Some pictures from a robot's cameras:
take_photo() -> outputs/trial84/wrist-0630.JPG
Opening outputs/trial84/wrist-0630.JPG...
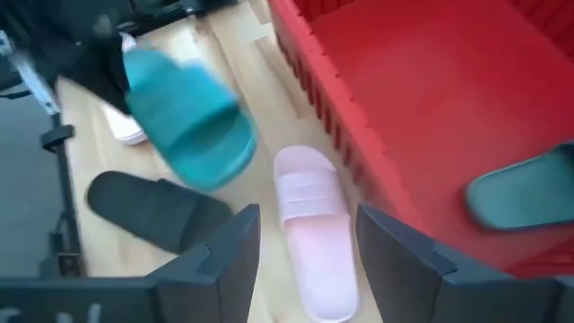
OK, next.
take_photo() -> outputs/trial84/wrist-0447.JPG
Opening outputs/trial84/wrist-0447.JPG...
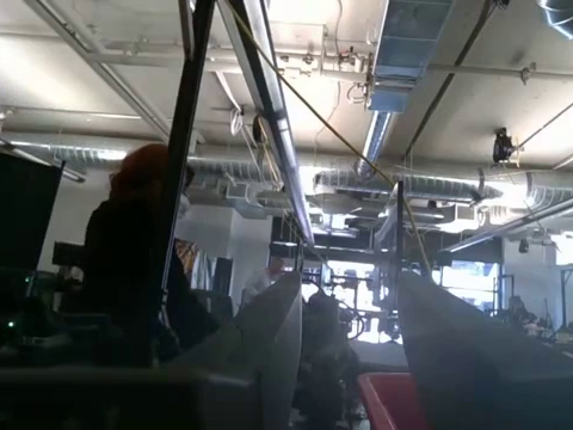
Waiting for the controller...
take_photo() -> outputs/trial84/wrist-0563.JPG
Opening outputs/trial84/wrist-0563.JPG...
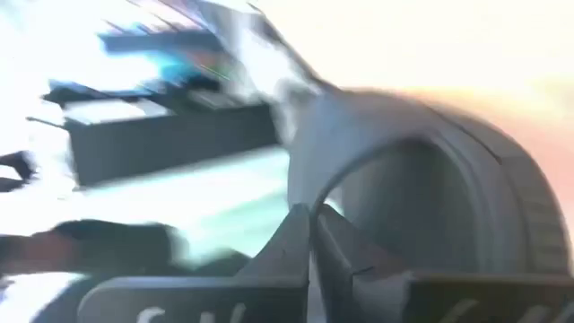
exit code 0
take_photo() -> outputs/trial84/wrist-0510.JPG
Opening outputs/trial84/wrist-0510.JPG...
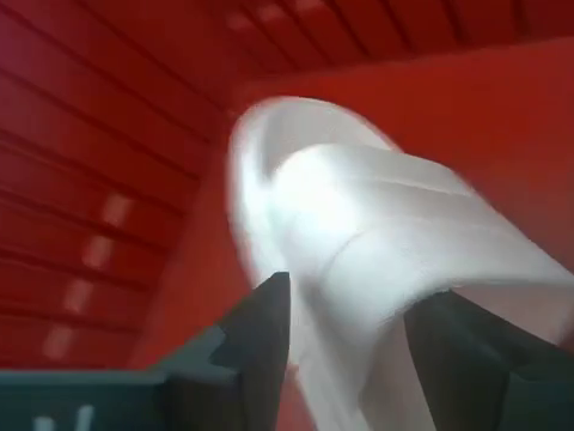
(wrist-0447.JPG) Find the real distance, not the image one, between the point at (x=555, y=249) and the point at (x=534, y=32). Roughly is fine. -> approx. 323 centimeters
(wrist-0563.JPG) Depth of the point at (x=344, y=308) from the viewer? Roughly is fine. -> approx. 7 centimeters
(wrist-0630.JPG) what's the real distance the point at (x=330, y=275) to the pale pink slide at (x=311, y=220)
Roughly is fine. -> approx. 8 centimeters
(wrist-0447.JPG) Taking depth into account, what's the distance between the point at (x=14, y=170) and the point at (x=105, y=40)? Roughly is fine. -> approx. 120 centimeters
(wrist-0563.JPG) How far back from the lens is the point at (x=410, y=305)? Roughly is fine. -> approx. 4 centimeters
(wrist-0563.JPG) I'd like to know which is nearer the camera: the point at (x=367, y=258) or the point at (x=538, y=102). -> the point at (x=367, y=258)
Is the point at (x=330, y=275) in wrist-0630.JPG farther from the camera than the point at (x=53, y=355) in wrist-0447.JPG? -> nope
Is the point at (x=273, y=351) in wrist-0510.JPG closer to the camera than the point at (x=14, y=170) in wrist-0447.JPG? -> yep
